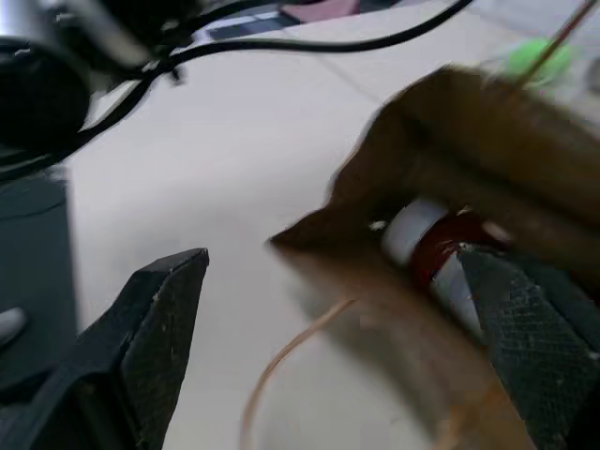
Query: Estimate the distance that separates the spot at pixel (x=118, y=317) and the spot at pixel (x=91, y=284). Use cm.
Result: 25.8 cm
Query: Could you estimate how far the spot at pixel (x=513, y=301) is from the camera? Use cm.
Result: 7.7 cm
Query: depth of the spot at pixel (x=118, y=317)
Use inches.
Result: 2.6 in
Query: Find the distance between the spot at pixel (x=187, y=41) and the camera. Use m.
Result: 0.198 m
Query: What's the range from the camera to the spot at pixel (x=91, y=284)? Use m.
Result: 0.288 m
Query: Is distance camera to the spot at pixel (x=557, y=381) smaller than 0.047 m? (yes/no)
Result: no
